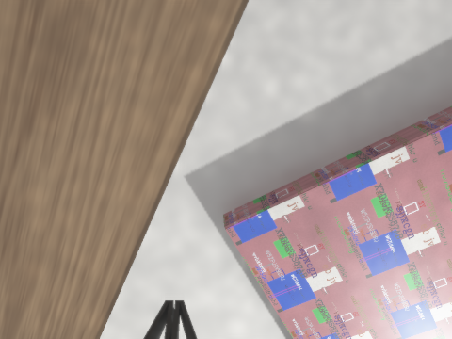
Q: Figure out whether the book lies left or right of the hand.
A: right
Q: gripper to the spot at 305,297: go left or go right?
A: right
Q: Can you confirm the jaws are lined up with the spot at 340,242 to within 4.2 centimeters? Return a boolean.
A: False
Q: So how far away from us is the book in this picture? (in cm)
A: 18.4
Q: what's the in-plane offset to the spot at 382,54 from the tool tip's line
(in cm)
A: right by 9.6 / up by 9.6
